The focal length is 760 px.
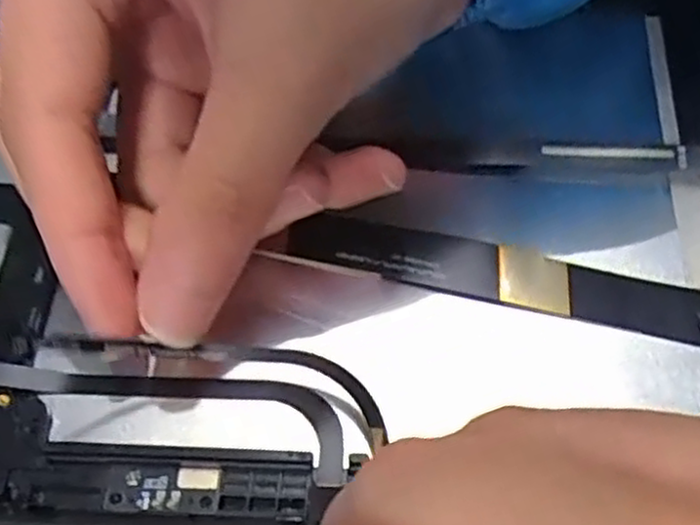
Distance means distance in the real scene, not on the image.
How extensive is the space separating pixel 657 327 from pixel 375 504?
94mm

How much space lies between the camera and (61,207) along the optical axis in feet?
0.470

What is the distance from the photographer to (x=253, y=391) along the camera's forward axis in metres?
0.152

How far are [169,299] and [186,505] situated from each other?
1.48 inches

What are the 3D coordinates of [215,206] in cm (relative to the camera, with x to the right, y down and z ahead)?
(-2.3, -0.9, 14.4)

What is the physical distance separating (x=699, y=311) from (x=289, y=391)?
0.088 m

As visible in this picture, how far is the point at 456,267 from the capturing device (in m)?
0.165

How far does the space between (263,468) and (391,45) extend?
0.265ft

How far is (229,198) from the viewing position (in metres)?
0.143

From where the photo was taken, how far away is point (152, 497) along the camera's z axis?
0.138 metres

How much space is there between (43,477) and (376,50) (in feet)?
0.323

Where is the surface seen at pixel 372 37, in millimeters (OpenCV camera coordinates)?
(5, -38, 145)

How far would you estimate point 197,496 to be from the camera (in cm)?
13.7

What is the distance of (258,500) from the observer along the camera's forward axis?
0.445 ft

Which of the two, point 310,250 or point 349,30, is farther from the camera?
point 310,250

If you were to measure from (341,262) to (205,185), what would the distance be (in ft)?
0.122

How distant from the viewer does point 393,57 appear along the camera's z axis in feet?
0.492

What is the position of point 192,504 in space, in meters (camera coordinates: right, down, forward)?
(-0.028, 0.044, 0.137)

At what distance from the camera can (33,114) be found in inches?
5.54
